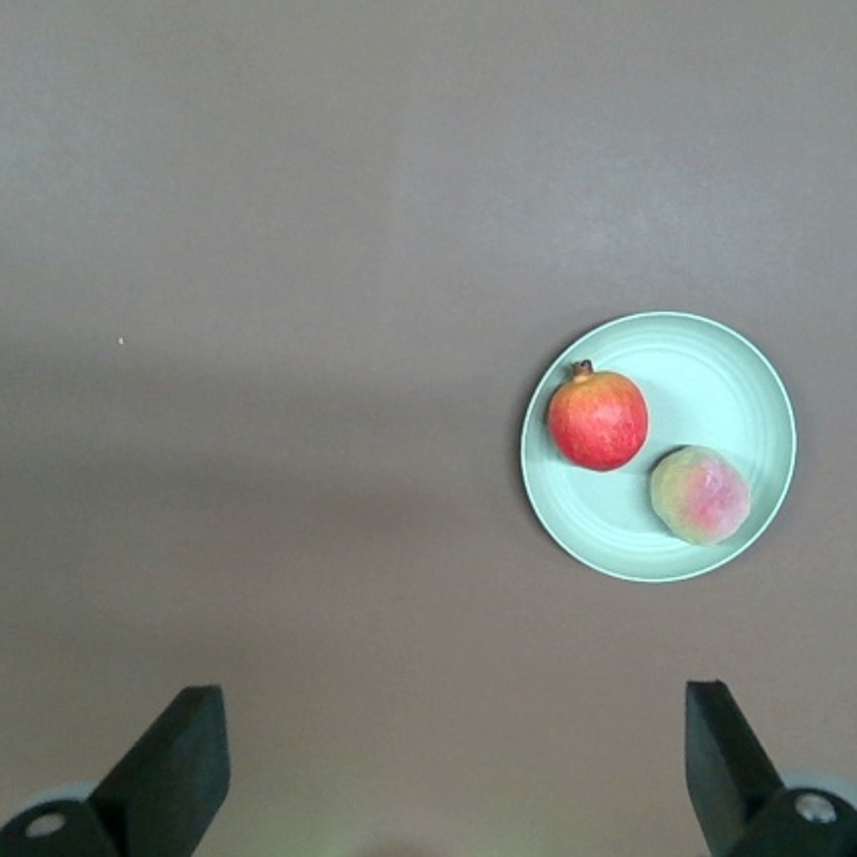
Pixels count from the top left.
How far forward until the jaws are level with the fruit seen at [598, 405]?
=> 41.6 centimeters
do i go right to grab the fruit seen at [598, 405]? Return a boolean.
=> True
